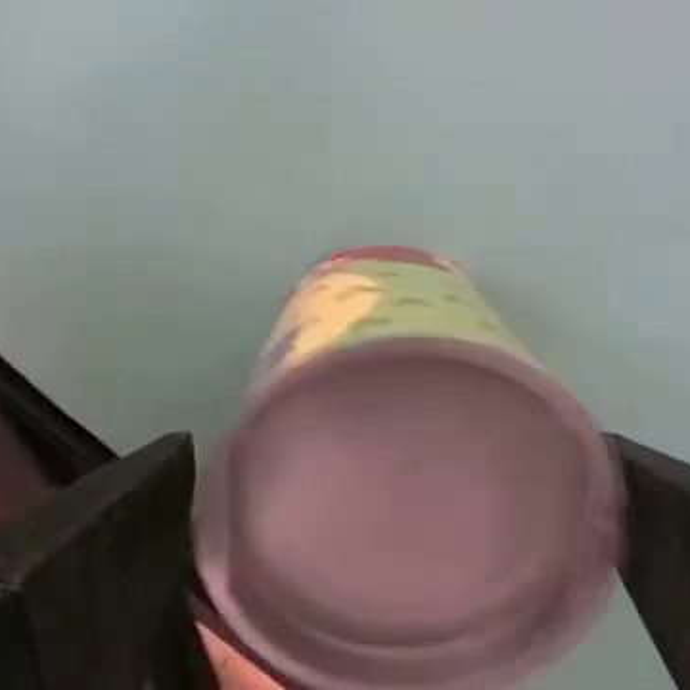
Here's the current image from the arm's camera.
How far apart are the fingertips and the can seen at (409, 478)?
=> 0.6 inches
